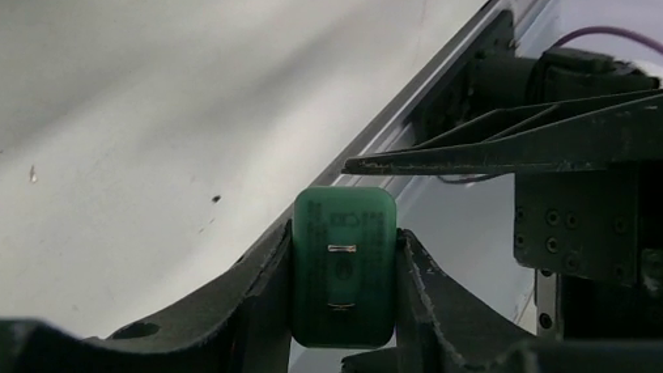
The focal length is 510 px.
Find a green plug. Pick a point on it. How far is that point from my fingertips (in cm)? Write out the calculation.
Where the fingertips would meet: pixel (347, 238), depth ≈ 14.9 cm
Green plug: pixel (341, 225), depth ≈ 13.1 cm
Forward = object depth - fingertip depth = 13.1 - 14.9 = -1.8 cm
Right of the fingertips ≈ -0.1 cm
Down from the fingertips ≈ -0.5 cm
Straight-line distance = √(forward² + right² + down²) = √((-1.8)² + (-0.1)² + (-0.5)²) = 1.9 cm
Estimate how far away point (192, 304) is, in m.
0.091
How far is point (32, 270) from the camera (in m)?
0.200
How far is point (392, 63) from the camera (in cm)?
38.2
